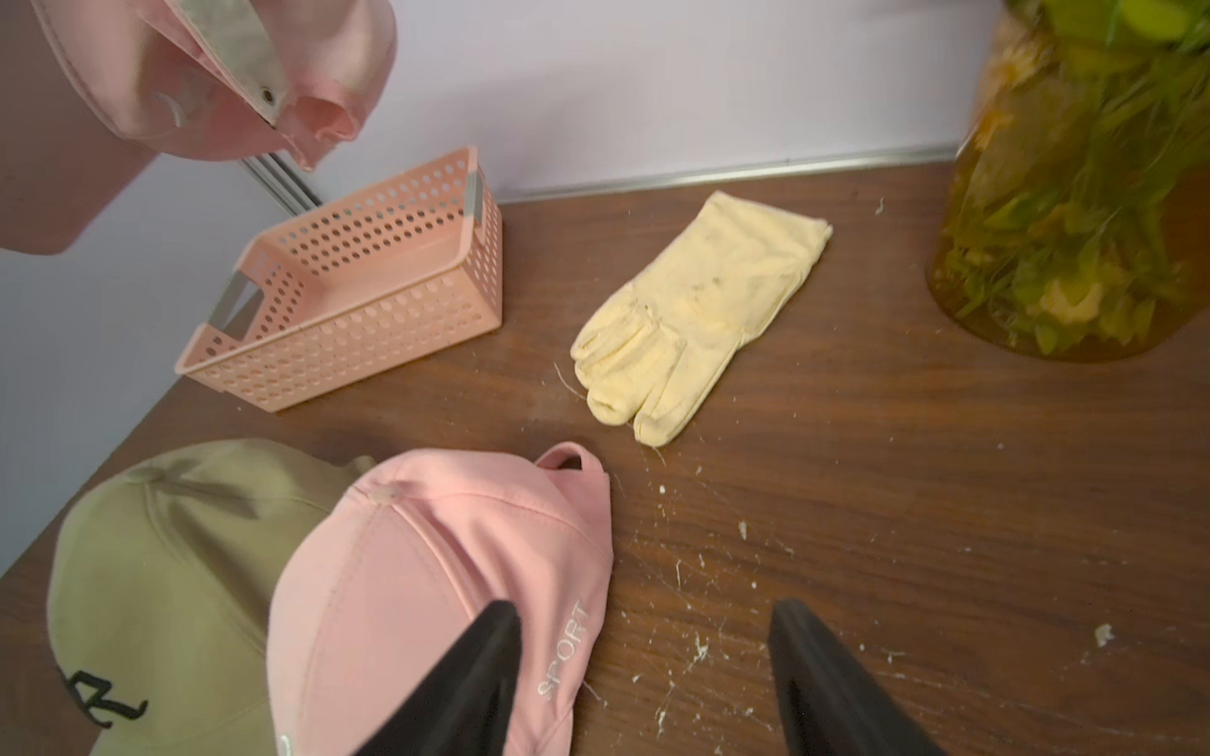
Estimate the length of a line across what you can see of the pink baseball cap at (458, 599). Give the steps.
Real size: about 16.7 cm
Edges: (273, 599), (605, 599)
Size in pixels = 605 - 273 = 332 px
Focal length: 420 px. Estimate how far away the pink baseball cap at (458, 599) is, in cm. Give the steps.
Distance from the camera = focal length * real size / size in pixels = 420 * 16.7 / 332 = 21.1 cm
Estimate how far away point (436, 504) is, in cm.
21.7
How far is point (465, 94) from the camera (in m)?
0.50
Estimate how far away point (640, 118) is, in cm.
46.3
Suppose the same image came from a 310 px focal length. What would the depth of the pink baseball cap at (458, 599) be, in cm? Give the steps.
Distance from the camera = focal length * real size / size in pixels = 310 * 16.7 / 332 = 15.6 cm
